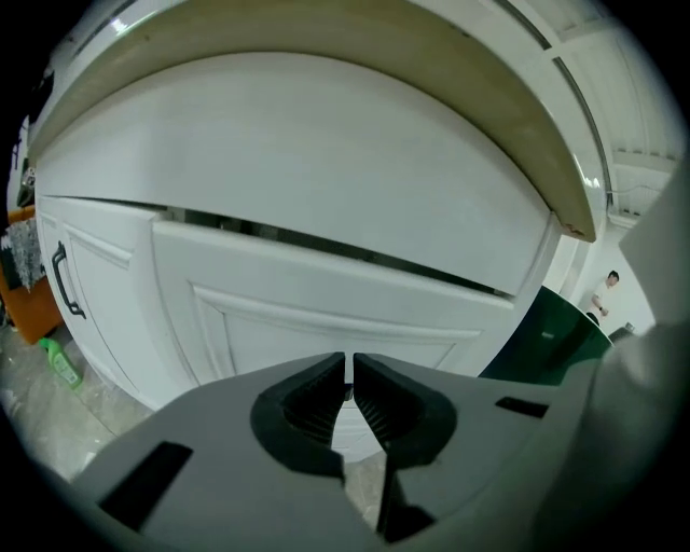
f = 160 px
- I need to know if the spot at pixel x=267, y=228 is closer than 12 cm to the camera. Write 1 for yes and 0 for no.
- 1
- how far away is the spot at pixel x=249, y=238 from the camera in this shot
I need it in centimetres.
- 9.2 cm
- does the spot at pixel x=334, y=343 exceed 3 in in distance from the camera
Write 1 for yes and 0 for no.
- 1
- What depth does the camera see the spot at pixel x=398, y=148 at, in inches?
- 3.1 in
